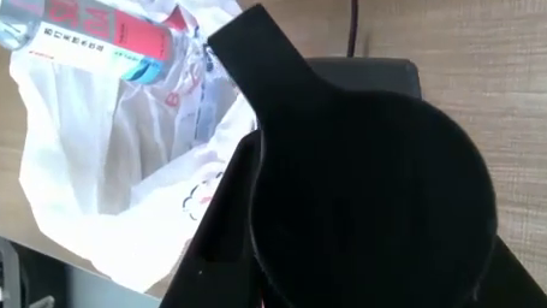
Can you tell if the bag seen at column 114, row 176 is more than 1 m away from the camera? no
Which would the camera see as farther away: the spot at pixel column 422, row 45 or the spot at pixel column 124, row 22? spot at pixel column 124, row 22
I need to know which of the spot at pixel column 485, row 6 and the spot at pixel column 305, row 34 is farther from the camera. spot at pixel column 305, row 34
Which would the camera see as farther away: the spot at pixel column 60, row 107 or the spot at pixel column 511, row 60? spot at pixel column 60, row 107
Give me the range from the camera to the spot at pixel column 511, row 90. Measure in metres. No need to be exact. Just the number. 0.23
